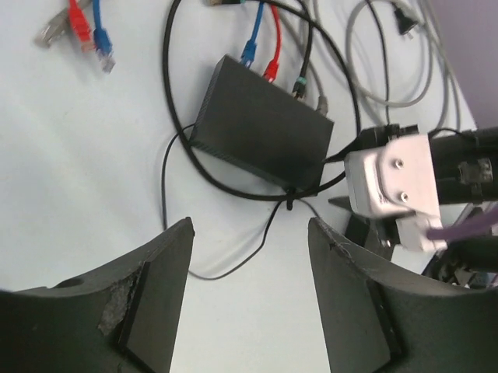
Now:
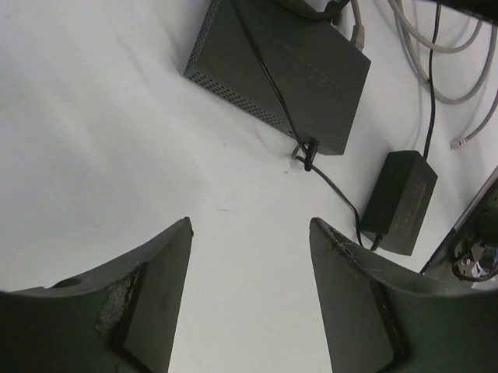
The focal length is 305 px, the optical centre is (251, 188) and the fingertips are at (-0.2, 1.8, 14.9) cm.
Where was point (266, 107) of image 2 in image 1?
[253, 163]
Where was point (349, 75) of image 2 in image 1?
[317, 135]
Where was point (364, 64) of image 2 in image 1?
[328, 126]
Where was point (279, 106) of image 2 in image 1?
[264, 161]
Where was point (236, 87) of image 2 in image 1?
[228, 149]
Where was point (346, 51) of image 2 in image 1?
[313, 116]
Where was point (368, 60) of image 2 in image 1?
[331, 122]
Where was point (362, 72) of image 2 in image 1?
[327, 132]
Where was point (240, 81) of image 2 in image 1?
[231, 143]
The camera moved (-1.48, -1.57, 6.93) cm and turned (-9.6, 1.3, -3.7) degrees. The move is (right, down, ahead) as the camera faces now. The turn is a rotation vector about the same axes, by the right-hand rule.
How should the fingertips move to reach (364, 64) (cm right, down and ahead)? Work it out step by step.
Same point in image 1: (328, 126)
Lens distortion: small
Without the rotation = (328, 126) rotated by (9.6, -1.3, 3.7) degrees = (330, 76)
Parallax in x = 330 - 364 = -34 px
Pixels from centre = 330 - 251 = 79 px
Depth = (focal length * move right - pixels from centre * move ahead) / parallax = (305 * (-1.48) - 79 * 6.93) / (-34) = (-451.4 - 547.47) / (-34) = -998.87 / (-34) = 29.4 cm
Right of the camera ≈ 11.0 cm
Down from the camera ≈ -12.1 cm
Offset = (right, down, depth) - fingertips = (11.0, -12.1, 29.4) - (-0.2, 1.8, 14.9) = (11.2, -13.9, 14.5) cm
Would closing now pinch that exact spot? no
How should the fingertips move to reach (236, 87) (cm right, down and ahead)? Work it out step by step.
Same point in image 1: (228, 149)
Lens distortion: small, but there's too little parallax to triangulate reliably
Estimated depth ≈ 22.0 cm
Right of the camera = (x - centre x) * depth / focal length = (236 - 251) * 22.0 / 305 = -1.1 cm
Down from the camera = (y - centre y) * depth / focal length = (87 - 188) * 22.0 / 305 = -7.3 cm
Offset = (right, down, depth) - fingertips = (-1.1, -7.3, 22.0) - (-0.2, 1.8, 14.9) = (-0.9, -9.1, 7.1) cm
Would closing now pinch that exact spot? no
